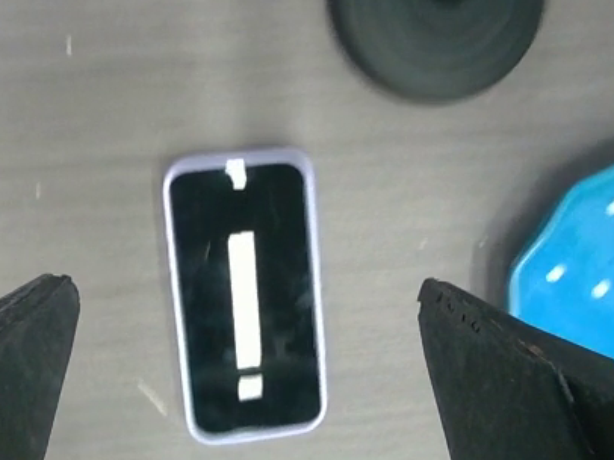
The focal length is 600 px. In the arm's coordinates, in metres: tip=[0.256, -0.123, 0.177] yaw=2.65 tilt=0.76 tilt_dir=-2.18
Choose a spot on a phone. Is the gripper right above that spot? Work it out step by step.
Phone: at (239, 211)
Spot straight below the gripper: (217, 215)
Offset right in the picture ≈ 0.012 m
Offset up in the picture ≈ 0.002 m
Picture right, in the arm's axes = (cos(yaw), sin(yaw)) = (cos(2.65), sin(2.65)) = (-0.882, 0.472)
Picture up, in the arm's axes = (-sin(yaw), cos(yaw)) = (-0.472, -0.882)
Move = offset right × picture right + offset up × picture up = 0.012 × (-0.882, 0.472) + 0.002 × (-0.472, -0.882) = (-0.012, 0.004) m
Target = tip + move = (0.256, -0.123) + (-0.012, 0.004) = (0.244, -0.119) m
Distance to move = √((-0.012)² + 0.004²) = 0.013 m
Lined up (within 0.02 m)? 0.013 < 0.02, so yes
